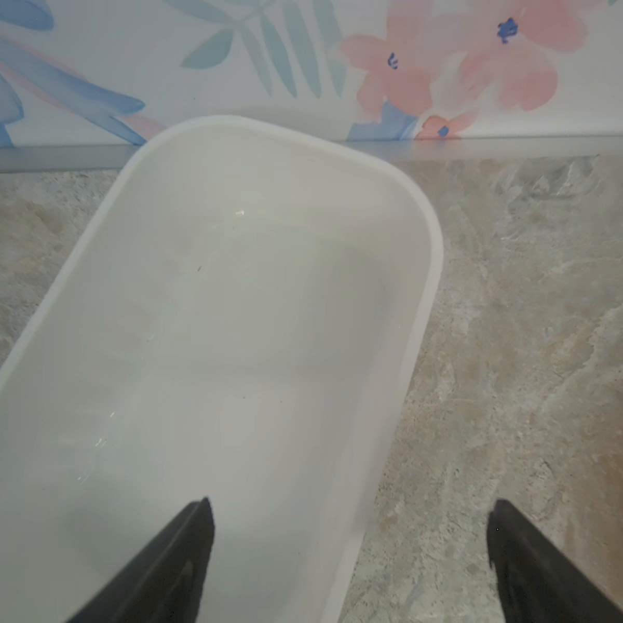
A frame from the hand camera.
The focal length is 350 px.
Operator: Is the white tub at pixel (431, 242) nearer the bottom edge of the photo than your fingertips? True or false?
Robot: false
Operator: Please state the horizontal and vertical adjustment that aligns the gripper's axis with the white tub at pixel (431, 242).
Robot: right: 3.9 cm and up: 4.5 cm
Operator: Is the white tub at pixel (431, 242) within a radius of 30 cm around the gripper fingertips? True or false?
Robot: true
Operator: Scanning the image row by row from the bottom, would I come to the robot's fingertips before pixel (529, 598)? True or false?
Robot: false
